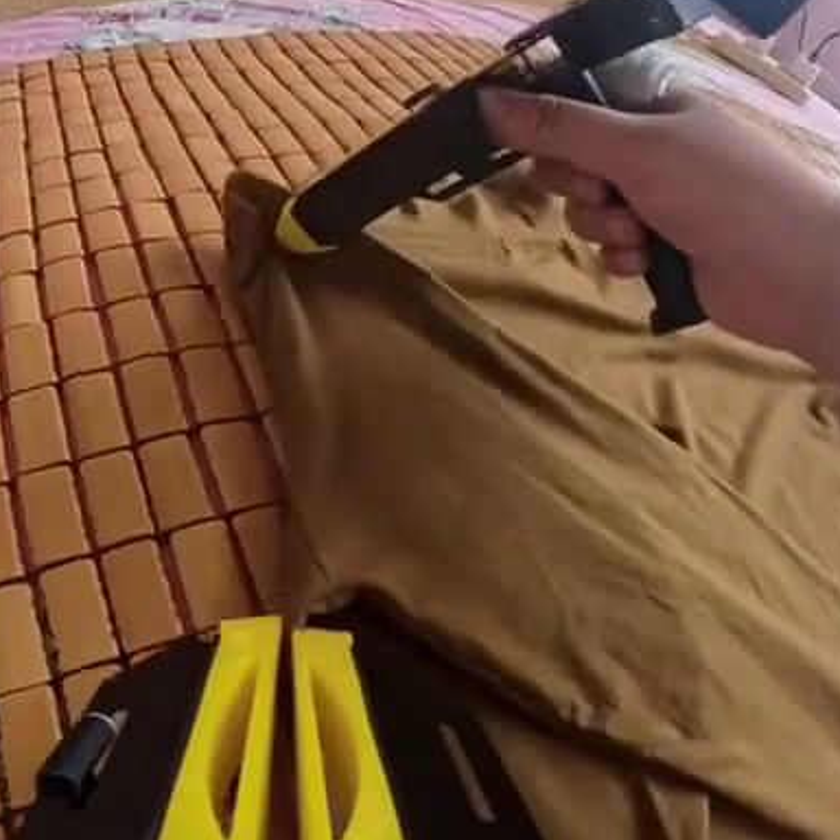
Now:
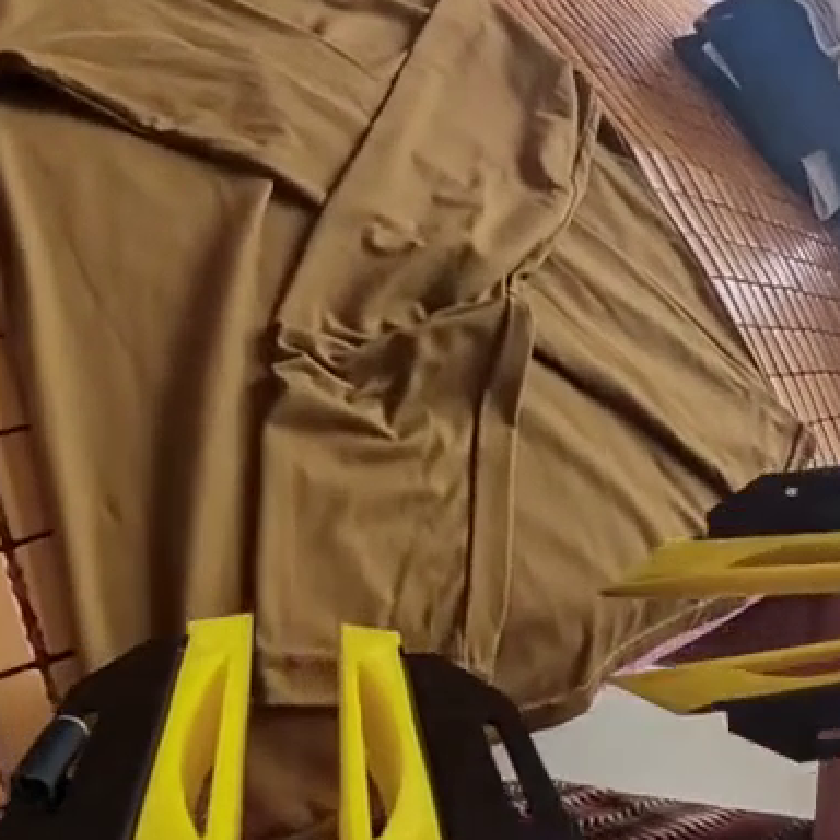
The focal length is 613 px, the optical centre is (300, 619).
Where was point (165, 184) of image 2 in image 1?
[564, 813]
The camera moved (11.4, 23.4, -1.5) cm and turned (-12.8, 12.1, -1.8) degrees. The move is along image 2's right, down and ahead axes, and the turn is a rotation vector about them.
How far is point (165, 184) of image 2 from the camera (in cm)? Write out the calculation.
In image 1: (564, 813)
Lens distortion: too large to triangulate
Estimated depth ~ 25.0 cm
